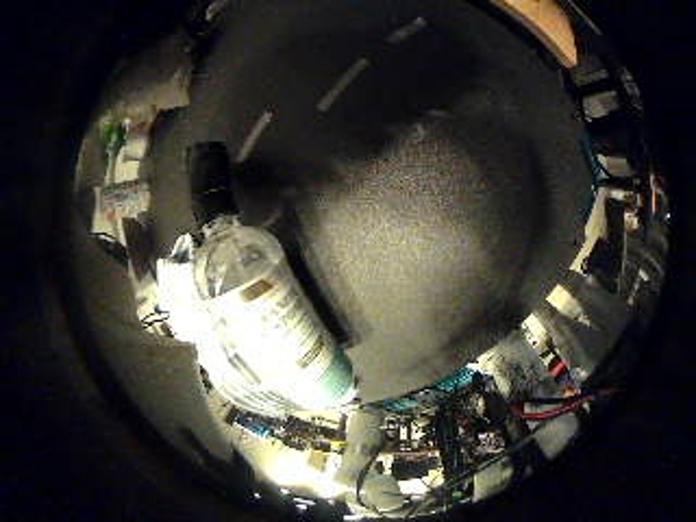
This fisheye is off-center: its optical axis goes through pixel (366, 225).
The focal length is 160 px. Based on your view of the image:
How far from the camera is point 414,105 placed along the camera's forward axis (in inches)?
3.59

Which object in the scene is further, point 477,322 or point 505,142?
point 477,322

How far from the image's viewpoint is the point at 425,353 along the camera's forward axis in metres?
0.13

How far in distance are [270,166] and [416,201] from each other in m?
0.11

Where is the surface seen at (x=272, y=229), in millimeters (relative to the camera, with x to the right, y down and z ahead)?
(-80, 7, 122)

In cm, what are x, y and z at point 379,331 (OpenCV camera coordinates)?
(0.9, 10.0, 13.0)

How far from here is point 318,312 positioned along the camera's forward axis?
134 millimetres

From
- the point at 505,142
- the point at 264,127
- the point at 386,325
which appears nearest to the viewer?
the point at 505,142

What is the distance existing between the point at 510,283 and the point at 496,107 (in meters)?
0.14

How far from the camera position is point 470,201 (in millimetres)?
98

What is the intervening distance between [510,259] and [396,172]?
0.11 m

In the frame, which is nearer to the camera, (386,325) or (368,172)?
(368,172)

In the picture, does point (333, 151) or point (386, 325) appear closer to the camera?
point (333, 151)

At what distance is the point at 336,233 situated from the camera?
0.12 m

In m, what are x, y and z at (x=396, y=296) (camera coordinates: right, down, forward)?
(0.021, 0.060, 0.120)

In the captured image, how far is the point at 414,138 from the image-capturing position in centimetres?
9.6

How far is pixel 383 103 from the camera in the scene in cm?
9.4

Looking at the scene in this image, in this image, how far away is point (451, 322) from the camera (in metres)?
0.12

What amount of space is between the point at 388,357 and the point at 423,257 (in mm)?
120

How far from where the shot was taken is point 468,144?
91 millimetres

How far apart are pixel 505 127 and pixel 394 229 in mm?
112

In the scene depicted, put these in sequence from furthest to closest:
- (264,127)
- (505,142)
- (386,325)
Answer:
(386,325), (264,127), (505,142)
